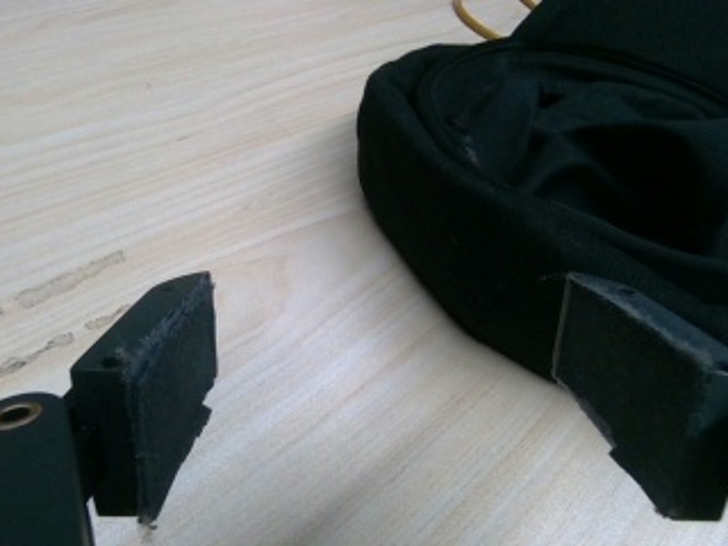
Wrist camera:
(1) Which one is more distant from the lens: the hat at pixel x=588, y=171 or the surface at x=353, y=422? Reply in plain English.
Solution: Of the hat at pixel x=588, y=171 and the surface at x=353, y=422, the more distant from the viewpoint is the hat at pixel x=588, y=171.
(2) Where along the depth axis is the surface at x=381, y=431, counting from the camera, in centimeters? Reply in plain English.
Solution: The surface at x=381, y=431 is at a depth of 15.8 centimeters.
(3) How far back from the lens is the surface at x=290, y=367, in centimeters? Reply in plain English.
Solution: Measured from the camera, the surface at x=290, y=367 is 16.7 centimeters away.
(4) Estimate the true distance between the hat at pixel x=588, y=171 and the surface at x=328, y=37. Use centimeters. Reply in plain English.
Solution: In the real scene, the hat at pixel x=588, y=171 and the surface at x=328, y=37 are separated by 21.9 centimeters, point to point.
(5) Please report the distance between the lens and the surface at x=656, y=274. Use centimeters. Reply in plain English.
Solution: The surface at x=656, y=274 has a depth from the camera of 14.1 centimeters.
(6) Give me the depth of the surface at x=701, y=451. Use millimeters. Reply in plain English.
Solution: Along the camera's viewing axis, the surface at x=701, y=451 is 69 millimeters out.
